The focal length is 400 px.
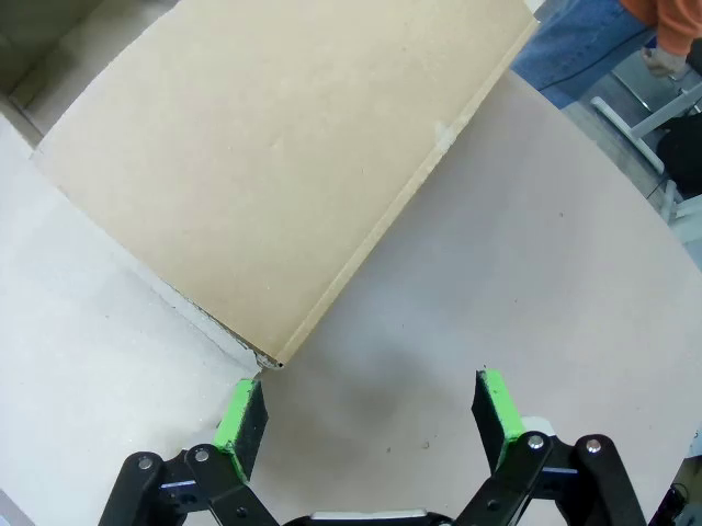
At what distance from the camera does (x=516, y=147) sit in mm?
295

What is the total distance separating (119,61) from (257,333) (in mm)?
113

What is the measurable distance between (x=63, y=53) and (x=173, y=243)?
12.27 inches

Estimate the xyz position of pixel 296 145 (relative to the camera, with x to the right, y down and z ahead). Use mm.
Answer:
(-21, -47, 141)

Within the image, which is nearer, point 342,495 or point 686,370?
point 342,495

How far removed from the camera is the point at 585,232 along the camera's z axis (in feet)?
0.96

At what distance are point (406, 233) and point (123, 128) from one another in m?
0.20

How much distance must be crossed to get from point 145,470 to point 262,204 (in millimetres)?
96

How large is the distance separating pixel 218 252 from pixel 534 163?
268 mm

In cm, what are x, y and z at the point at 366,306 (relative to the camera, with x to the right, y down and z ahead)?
(0.9, 2.2, 26.0)

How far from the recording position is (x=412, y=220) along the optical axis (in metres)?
0.27

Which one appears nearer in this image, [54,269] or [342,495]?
[54,269]

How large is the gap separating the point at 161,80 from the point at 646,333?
39.7cm

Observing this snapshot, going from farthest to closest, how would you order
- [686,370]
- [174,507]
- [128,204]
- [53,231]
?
1. [686,370]
2. [53,231]
3. [128,204]
4. [174,507]

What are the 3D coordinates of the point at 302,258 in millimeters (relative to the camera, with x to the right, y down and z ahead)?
(-19, -5, 146)

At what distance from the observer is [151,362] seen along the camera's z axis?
0.14 meters

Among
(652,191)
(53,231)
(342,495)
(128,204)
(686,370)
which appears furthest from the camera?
(652,191)

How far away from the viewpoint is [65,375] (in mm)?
129

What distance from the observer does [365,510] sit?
239mm

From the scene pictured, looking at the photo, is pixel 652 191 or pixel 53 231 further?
pixel 652 191

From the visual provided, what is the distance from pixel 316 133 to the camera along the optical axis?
0.14m

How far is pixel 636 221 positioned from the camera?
0.30m

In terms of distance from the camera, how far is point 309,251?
0.15 m
